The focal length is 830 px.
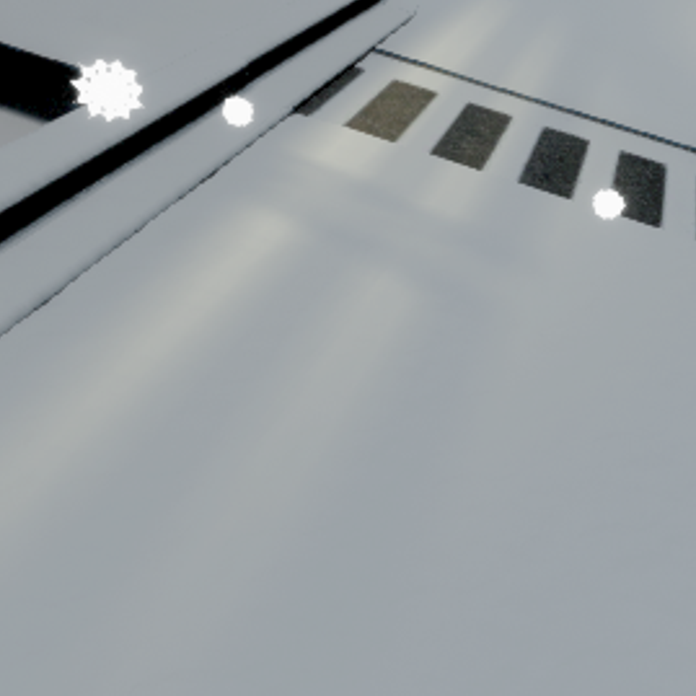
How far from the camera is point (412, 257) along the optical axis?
496cm

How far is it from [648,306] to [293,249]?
218 cm

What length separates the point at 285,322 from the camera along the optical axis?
4238mm

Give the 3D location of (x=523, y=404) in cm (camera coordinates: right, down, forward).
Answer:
(88, 28, 401)

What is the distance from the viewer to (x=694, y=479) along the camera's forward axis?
3.76 metres

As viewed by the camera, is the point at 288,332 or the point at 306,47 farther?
the point at 306,47

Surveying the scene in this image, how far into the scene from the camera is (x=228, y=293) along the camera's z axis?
4.37 metres

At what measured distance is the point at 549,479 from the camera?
361 centimetres

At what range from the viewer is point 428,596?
3.05 metres

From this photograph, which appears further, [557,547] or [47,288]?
[47,288]

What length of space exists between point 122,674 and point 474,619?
1201 mm

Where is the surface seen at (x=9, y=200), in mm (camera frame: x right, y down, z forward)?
(-1623, -719, 4225)

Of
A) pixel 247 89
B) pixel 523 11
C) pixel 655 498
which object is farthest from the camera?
pixel 523 11

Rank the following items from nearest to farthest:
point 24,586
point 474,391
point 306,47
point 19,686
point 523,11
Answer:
point 19,686 < point 24,586 < point 474,391 < point 306,47 < point 523,11

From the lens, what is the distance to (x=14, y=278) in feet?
13.3

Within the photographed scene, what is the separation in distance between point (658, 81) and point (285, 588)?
784 centimetres

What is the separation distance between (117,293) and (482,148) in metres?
3.45

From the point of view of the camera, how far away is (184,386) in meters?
3.77

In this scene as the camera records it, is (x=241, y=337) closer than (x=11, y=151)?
Yes

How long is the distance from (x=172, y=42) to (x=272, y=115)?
1.00m

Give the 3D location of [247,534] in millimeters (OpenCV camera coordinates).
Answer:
(-364, 702, 3178)

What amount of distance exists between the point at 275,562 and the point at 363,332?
1.52 meters

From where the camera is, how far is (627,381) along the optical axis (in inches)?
169
